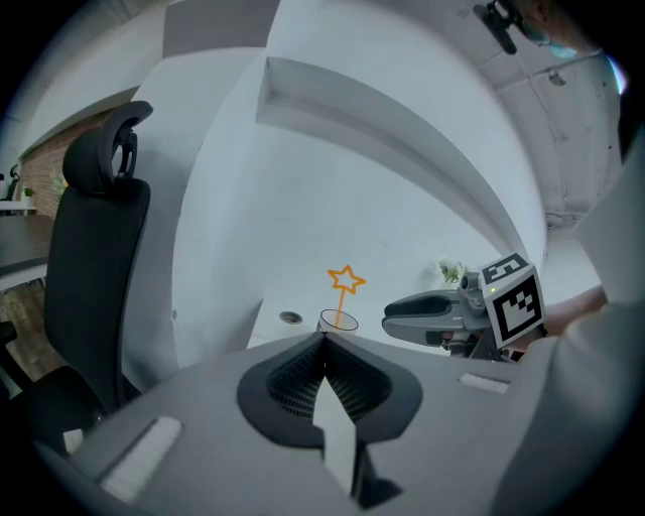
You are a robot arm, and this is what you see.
Q: Measure the straight-line distance from the spot at pixel (301, 187) to the star at (345, 279). (in centimetres) Digits only.
A: 33.8
Q: Depth to the spot at pixel (301, 187), please. (in centimetres) Digits only.
A: 45.1
Q: Answer this for the image: the cup at (338, 321) closer to the camera than the star at (345, 279)? (yes/no)
A: yes
Q: which one is more distant the spot at pixel (275, 241) or the spot at pixel (410, 337)
A: spot at pixel (275, 241)
